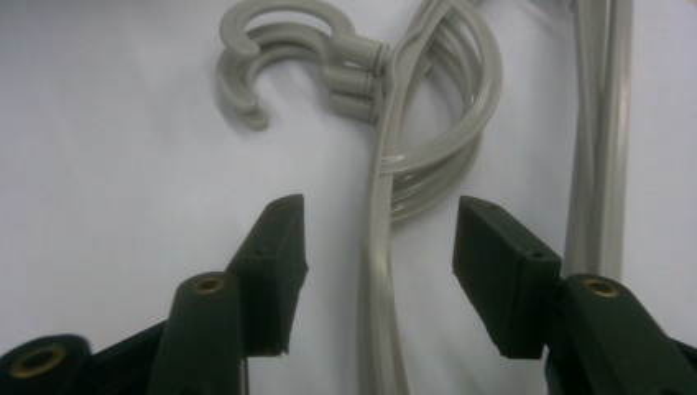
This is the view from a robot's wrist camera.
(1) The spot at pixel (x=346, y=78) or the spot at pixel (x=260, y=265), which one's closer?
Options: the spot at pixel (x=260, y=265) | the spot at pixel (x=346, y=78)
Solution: the spot at pixel (x=260, y=265)
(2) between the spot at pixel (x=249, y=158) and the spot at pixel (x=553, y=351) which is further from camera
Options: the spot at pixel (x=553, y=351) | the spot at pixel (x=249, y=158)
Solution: the spot at pixel (x=249, y=158)
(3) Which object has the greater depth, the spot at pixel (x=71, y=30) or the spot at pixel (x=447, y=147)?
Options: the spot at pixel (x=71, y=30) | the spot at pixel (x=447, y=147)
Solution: the spot at pixel (x=71, y=30)
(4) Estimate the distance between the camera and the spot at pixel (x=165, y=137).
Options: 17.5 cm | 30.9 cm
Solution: 17.5 cm
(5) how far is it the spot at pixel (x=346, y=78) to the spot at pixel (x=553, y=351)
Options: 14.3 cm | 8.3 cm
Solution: 14.3 cm
